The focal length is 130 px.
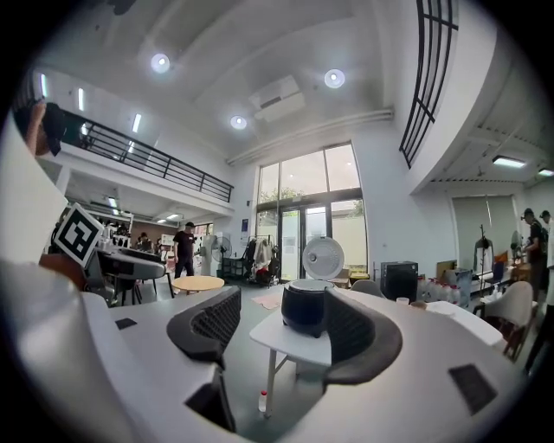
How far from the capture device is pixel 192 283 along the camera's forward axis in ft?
4.593

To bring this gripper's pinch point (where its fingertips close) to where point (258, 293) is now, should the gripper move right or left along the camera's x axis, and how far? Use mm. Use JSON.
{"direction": "left", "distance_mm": 590}

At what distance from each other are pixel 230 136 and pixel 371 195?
18.357 ft

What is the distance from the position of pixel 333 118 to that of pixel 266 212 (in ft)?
14.122

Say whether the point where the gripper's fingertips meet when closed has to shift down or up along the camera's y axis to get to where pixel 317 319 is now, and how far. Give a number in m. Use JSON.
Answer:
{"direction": "down", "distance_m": 0.364}

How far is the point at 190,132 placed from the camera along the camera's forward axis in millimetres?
4106

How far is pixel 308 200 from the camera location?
4363 millimetres

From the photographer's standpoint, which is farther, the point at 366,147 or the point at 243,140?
the point at 243,140

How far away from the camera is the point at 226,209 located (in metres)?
5.447

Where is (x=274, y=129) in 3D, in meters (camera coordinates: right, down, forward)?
(-0.189, -3.704, 4.463)

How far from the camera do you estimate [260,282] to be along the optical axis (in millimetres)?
4225

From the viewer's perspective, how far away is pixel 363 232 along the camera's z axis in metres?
3.382

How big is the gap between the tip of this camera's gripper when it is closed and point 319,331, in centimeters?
60.3

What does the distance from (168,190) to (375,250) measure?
245.83 inches

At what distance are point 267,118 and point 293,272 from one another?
18.100ft

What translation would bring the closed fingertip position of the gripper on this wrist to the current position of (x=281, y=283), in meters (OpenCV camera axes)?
(0.079, 2.027, 4.320)

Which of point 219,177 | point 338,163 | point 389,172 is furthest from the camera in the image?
point 219,177

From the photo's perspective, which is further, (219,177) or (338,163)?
(219,177)

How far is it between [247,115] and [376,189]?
15.939 feet

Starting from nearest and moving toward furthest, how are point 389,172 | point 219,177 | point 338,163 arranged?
point 389,172 < point 338,163 < point 219,177

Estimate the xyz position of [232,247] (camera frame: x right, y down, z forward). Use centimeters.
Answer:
(-201.8, 99.8, 539.9)

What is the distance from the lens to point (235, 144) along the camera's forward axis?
5164mm

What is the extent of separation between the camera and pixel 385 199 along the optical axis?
2.961 m

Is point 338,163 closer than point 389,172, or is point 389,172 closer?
point 389,172

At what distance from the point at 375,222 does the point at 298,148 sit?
3.827m

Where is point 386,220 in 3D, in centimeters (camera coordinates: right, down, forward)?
(278.5, -11.5, 288.8)

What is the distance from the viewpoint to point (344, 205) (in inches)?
149.20
